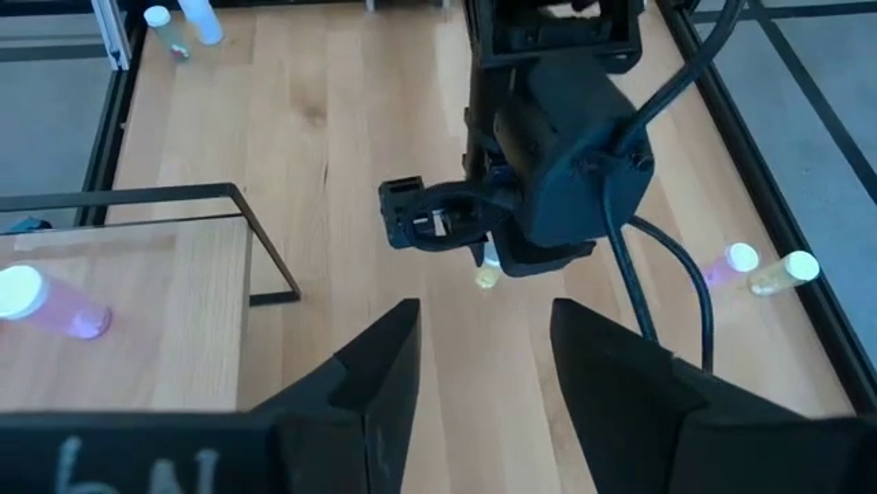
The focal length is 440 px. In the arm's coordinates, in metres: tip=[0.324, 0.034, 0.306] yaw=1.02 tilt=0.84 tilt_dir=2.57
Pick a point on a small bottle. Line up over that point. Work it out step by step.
Small bottle: pixel (41, 301)
Going straight down, the gripper lands at: (439, 428)
Gap right in the picture ≈ -0.211 m
Gap up in the picture ≈ 0.041 m
Picture right, in the arm's axes = (cos(yaw), sin(yaw)) = (cos(1.02), sin(1.02)) = (0.523, 0.852)
Picture up, in the arm's axes = (-sin(yaw), cos(yaw)) = (-0.852, 0.523)
Move = gap right × picture right + gap up × picture up = -0.211 × (0.523, 0.852) + 0.041 × (-0.852, 0.523) = (-0.145, -0.158) m
New position = tip + move = (0.324, 0.034) + (-0.145, -0.158) = (0.179, -0.124) m
Length of the move = √((-0.145)² + (-0.158)²) = 0.214 m
Lined up before moving (within 0.02 m)? 0.214 ≥ 0.02, so no
